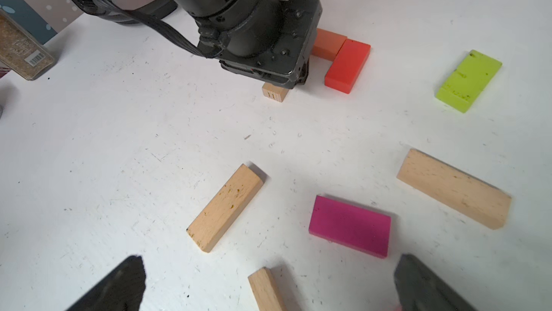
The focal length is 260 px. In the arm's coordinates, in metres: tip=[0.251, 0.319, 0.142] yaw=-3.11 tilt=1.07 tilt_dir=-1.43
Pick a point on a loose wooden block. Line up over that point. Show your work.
Loose wooden block: pixel (274, 308)
Going straight down, the gripper lands at: (304, 290)
Error right in the image ~ -0.018 m
Error up in the image ~ -0.011 m
Image right, in the arm's axes = (cos(yaw), sin(yaw)) = (cos(-3.11), sin(-3.11)) = (-1.000, -0.032)
Image up, in the arm's axes = (-sin(yaw), cos(yaw)) = (0.032, -1.000)
Move = error right * image right + error up * image up = -0.018 * (-1.000, -0.032) + (-0.011) * (0.032, -1.000) = (0.018, 0.012) m
Goal = tip + move = (0.251, 0.319) + (0.018, 0.012) = (0.269, 0.331) m
Length of the move = sqrt(0.018**2 + 0.012**2) = 0.022 m
Lined up before moving (within 0.02 m)? 0.022 >= 0.02, so no
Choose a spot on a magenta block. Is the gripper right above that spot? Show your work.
Magenta block: pixel (350, 225)
Going straight down, the gripper lands at: (304, 290)
Error right in the image ~ 0.041 m
Error up in the image ~ 0.042 m
Image right, in the arm's axes = (cos(yaw), sin(yaw)) = (cos(-3.11), sin(-3.11)) = (-1.000, -0.032)
Image up, in the arm's axes = (-sin(yaw), cos(yaw)) = (0.032, -1.000)
Move = error right * image right + error up * image up = 0.041 * (-1.000, -0.032) + 0.042 * (0.032, -1.000) = (-0.040, -0.043) m
Goal = tip + move = (0.251, 0.319) + (-0.040, -0.043) = (0.211, 0.276) m
Length of the move = sqrt((-0.040)**2 + (-0.043)**2) = 0.059 m
Lined up (within 0.02 m)? 0.059 >= 0.02, so no
